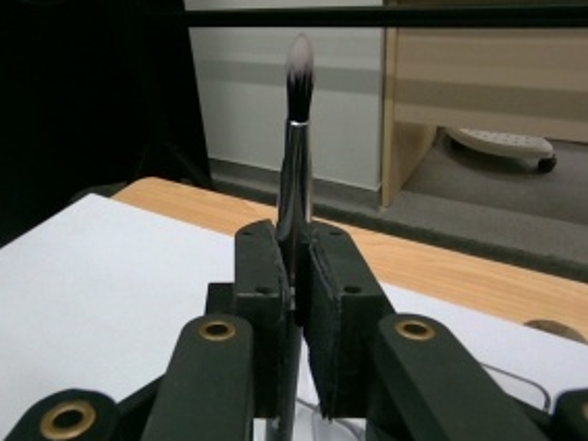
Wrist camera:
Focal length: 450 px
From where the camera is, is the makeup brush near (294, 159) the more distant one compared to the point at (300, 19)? Nope.
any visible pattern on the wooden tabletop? It has a light wood grain running along it.
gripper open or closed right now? Closed on an object
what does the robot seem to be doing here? It seems to be holding a brush upright over a table, maybe to pick it up or place it.
